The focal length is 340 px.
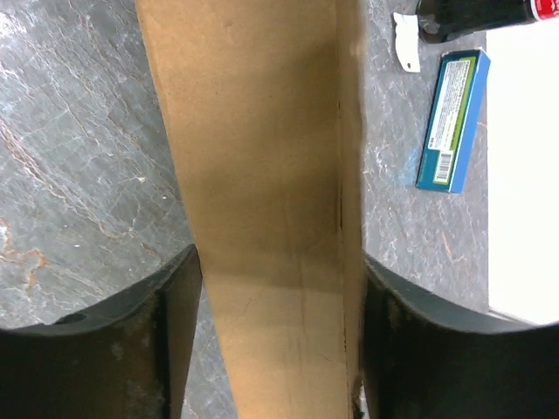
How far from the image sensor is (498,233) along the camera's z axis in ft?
2.29

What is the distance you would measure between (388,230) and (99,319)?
44.2 cm

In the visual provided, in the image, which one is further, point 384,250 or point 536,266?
point 536,266

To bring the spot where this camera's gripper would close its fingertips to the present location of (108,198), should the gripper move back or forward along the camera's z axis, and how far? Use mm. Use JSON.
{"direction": "forward", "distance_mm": 104}

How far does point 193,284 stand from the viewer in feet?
0.42

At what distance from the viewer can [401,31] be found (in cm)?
40.6

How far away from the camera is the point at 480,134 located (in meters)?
0.59

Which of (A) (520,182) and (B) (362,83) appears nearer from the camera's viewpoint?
(B) (362,83)

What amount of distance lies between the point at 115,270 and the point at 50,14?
0.588ft

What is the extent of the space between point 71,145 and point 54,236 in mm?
64

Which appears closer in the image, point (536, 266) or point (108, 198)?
point (108, 198)

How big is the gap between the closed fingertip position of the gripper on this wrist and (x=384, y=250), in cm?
36.1

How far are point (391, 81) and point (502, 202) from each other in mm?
412

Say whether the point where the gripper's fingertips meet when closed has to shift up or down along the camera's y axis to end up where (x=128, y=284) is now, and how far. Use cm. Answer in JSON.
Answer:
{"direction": "down", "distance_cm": 4.1}

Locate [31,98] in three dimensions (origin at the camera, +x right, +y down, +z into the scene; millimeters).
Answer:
(-157, -71, 216)

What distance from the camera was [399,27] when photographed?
404 mm

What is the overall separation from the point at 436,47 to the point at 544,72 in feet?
0.70

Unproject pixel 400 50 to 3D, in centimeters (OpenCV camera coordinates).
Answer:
(14.8, -19.3, 40.9)

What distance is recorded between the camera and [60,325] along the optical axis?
7.2 centimetres

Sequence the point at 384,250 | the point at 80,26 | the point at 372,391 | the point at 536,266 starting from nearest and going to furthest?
1. the point at 372,391
2. the point at 80,26
3. the point at 384,250
4. the point at 536,266

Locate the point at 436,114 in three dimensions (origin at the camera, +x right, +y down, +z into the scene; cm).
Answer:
(22.0, -13.2, 47.2)

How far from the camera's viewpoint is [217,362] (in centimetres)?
33.8

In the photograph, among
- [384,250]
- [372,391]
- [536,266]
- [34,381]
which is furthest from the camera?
[536,266]

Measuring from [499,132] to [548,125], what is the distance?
0.240ft

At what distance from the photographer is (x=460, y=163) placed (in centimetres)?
45.8

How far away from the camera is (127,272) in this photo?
0.887ft

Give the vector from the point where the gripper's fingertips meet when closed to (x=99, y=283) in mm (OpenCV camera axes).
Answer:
(-135, 38, 110)
